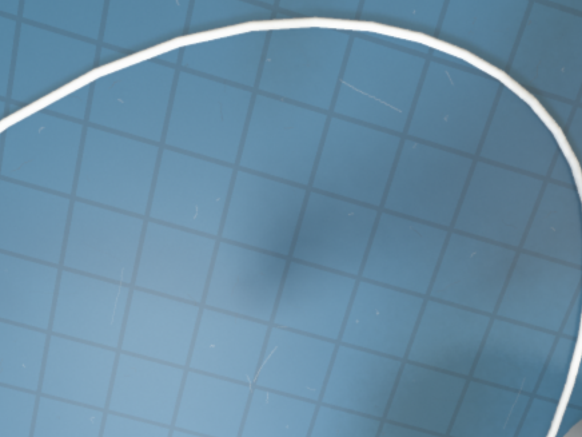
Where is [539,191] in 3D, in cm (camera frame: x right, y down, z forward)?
(10.3, -1.1, 20.7)

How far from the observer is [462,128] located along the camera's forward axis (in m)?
0.205

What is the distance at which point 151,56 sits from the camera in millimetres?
206

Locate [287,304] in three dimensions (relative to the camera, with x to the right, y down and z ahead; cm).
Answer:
(-0.1, 3.7, 22.1)

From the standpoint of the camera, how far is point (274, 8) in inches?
7.98

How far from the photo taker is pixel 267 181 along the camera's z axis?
213mm

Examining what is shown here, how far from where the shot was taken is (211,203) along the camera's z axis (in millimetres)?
216

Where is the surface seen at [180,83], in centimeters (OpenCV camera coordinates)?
(-4.3, -5.2, 20.9)

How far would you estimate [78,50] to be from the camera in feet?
0.689

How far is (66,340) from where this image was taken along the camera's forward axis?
230 millimetres

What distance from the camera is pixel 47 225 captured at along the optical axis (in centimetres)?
22.2

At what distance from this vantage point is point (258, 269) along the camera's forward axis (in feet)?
0.720
